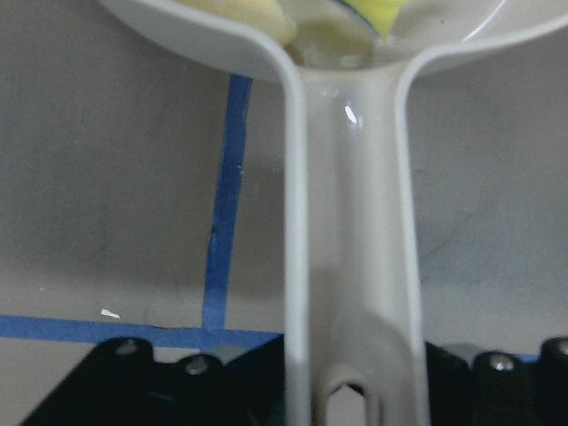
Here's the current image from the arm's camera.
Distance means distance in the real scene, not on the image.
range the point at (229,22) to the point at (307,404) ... 9.9cm
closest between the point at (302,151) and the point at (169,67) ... The point at (302,151)
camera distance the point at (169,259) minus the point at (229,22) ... 8.5cm
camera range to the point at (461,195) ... 23.2cm
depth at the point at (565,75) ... 23.2cm
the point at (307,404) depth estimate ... 10.9cm
